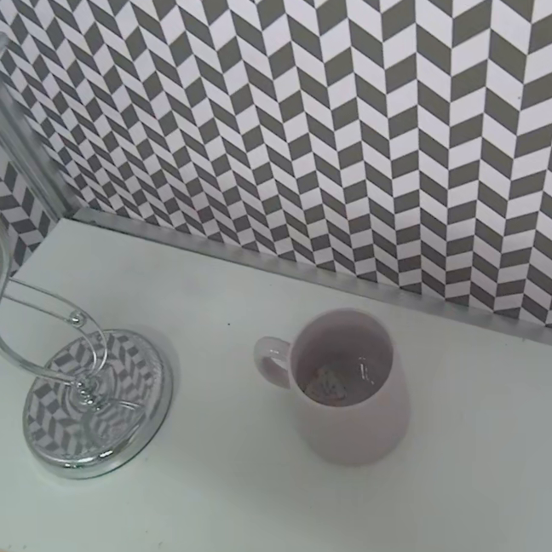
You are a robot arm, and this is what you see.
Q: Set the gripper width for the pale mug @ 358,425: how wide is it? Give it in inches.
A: approximately 3.8in
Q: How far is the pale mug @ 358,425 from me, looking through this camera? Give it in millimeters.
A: approximately 452mm
